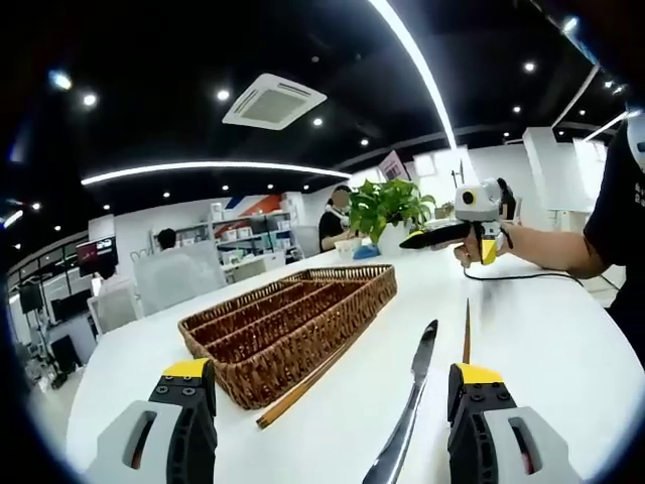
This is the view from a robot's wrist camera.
1. Does the knife seen at (407, 421) sit beyond the 23cm mark from the camera? (yes/no)
No.
2. Does the thin brown stick seen at (467, 332) sit beyond the 45cm mark from the camera? (yes/no)
No.
3. Does the potted plant seen at (388, 205) sit beyond the 150cm mark from the camera? (yes/no)
No.
